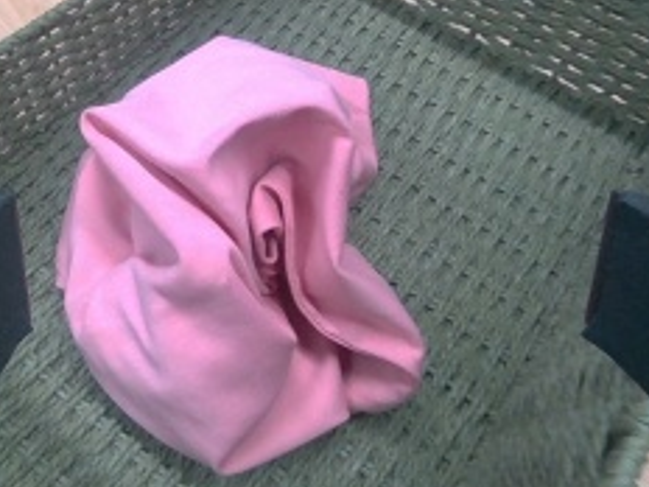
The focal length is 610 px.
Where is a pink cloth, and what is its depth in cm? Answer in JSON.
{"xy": [247, 334], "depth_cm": 19.1}
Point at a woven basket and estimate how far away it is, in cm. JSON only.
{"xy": [583, 74], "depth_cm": 32.6}
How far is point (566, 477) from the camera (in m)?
0.145
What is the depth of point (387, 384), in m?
0.223
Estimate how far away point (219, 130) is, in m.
0.187
